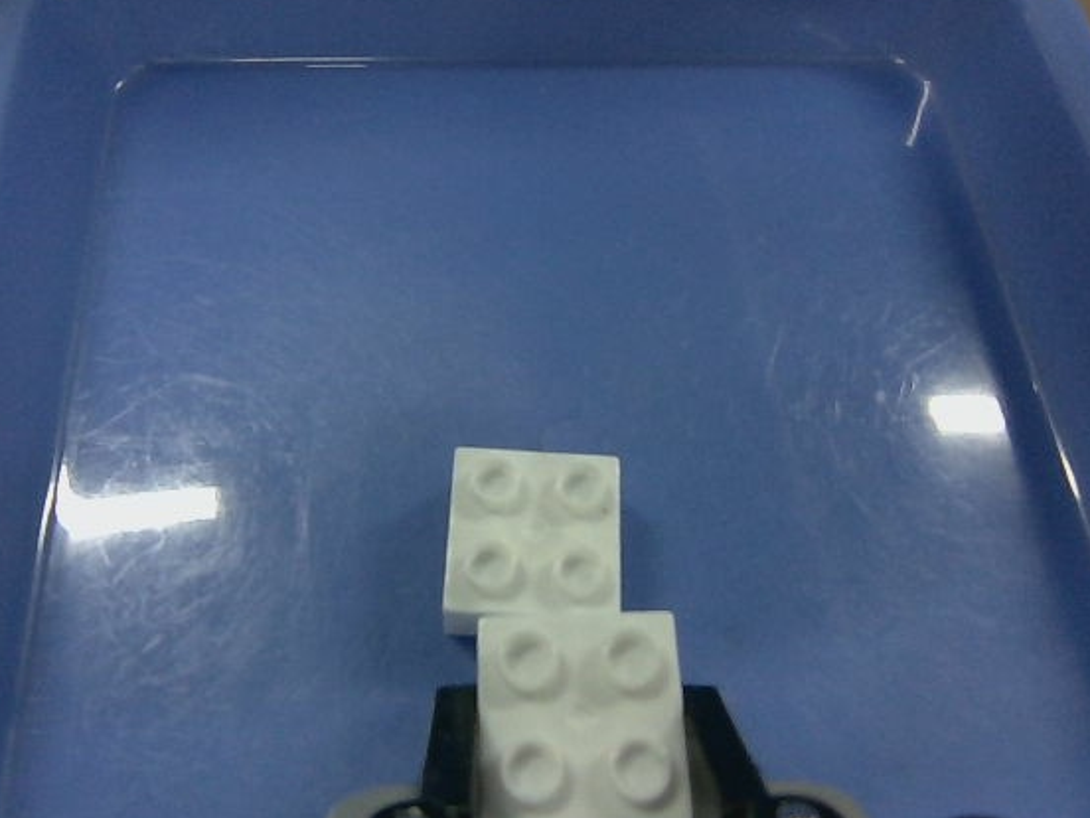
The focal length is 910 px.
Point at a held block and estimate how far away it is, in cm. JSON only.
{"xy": [583, 722], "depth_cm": 13.8}
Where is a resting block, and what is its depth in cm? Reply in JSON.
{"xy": [534, 542], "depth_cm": 16.6}
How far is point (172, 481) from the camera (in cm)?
18.9
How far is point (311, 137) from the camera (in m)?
0.23
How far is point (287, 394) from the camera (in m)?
0.20
